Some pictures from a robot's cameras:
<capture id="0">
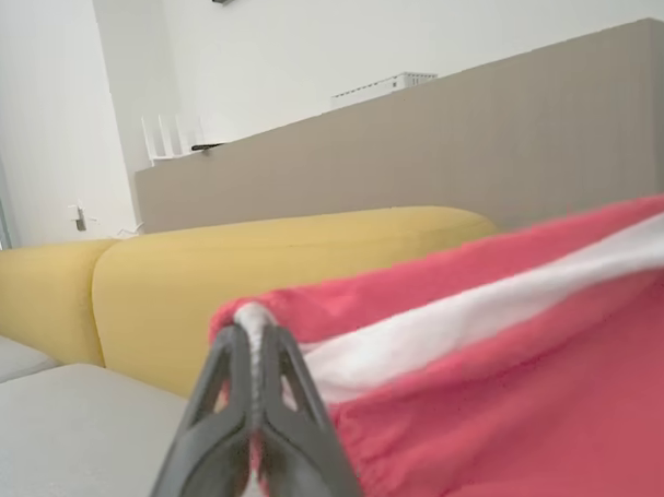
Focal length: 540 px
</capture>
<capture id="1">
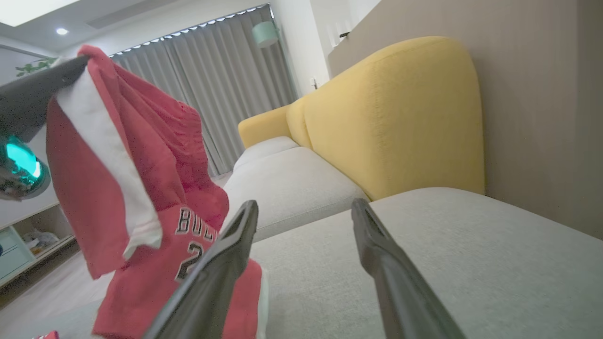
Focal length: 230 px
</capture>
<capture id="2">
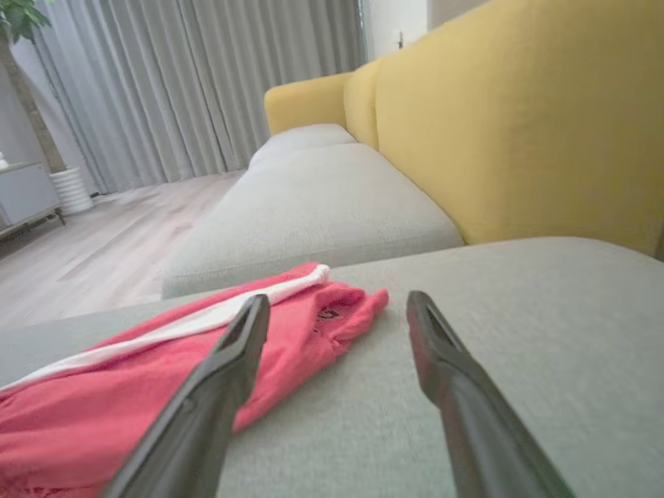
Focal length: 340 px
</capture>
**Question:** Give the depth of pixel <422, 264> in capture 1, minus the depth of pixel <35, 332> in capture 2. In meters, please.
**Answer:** -0.10 m

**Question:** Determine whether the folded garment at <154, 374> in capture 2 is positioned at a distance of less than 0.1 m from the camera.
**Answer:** No

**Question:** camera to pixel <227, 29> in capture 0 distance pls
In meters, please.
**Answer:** 1.73 m

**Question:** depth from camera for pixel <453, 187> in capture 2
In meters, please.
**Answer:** 0.67 m

